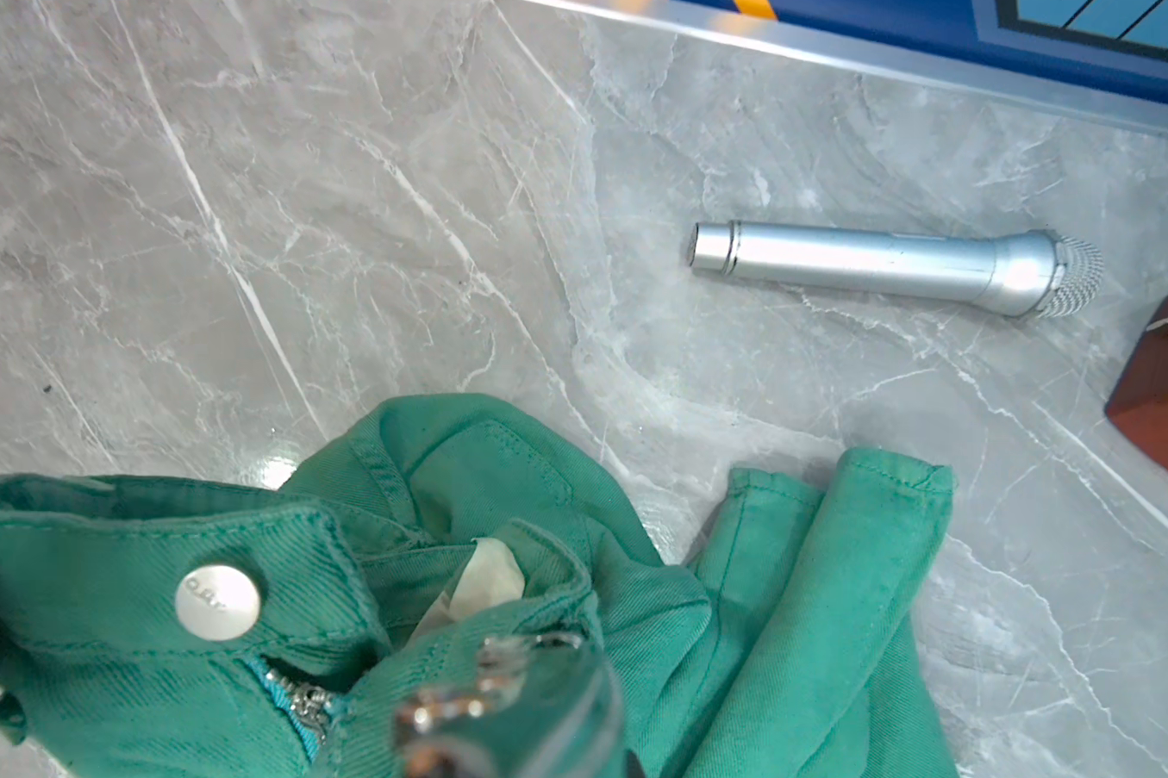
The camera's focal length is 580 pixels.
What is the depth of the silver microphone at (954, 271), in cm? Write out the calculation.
True size ≈ 23.3 cm
Edges: (687, 263), (1102, 276)
Apparent size = √((1102 - 687)² + (276 - 263)²) = 415 px
Distance from the camera = focal length × true size / apparent size = 580 × 23.3 / 415 = 32.6 cm
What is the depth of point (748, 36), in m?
0.41
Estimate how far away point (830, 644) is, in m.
0.28
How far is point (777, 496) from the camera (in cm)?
32.7
